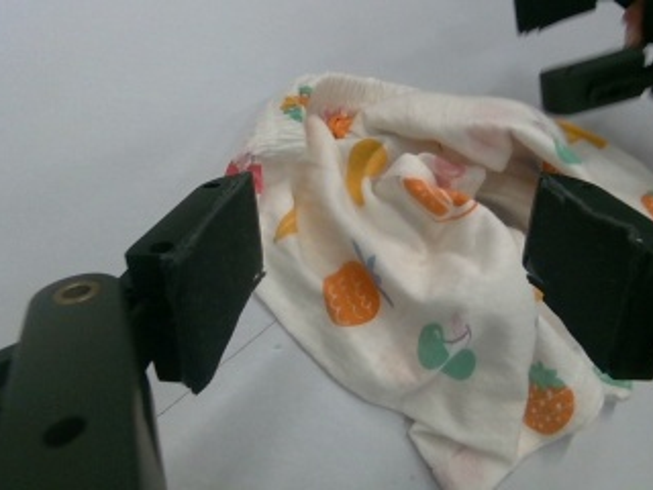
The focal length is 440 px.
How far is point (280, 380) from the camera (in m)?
0.163
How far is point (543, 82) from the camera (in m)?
0.194
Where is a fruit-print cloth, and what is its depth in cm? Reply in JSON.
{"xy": [394, 168], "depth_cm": 17.6}
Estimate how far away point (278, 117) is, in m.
0.177
